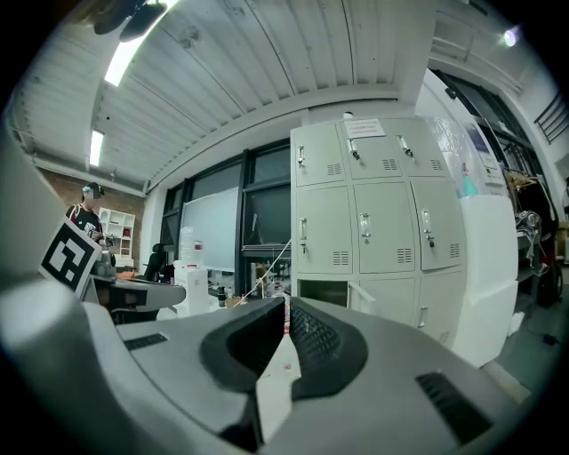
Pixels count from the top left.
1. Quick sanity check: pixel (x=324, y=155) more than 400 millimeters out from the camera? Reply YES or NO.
YES
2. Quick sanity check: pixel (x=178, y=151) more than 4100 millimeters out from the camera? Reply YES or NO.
NO
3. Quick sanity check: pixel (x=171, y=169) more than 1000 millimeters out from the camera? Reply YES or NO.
YES
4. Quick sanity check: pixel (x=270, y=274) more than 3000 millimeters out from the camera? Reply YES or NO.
NO
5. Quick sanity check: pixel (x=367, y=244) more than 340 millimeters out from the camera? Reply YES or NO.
YES
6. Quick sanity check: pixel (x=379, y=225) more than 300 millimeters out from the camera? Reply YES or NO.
YES
